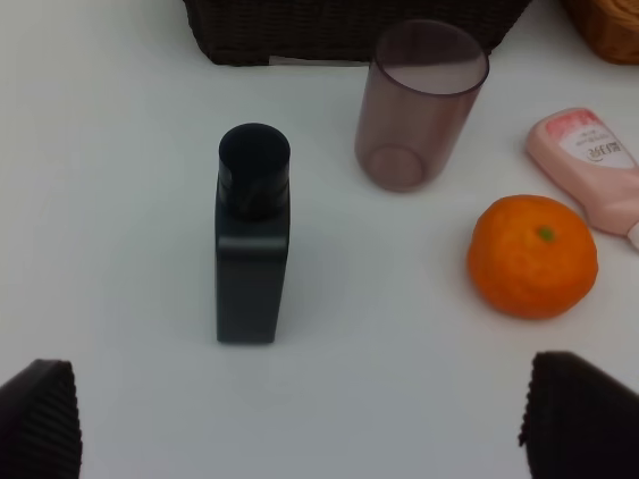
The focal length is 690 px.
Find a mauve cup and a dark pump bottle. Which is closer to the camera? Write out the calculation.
Mauve cup: at (428, 70), depth ≈ 41.7 cm
Dark pump bottle: at (254, 198), depth ≈ 28.4 cm
Compare the depths: 28.4 < 41.7
Answer: dark pump bottle
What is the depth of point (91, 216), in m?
0.442
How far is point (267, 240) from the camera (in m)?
0.297
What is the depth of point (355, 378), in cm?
39.0
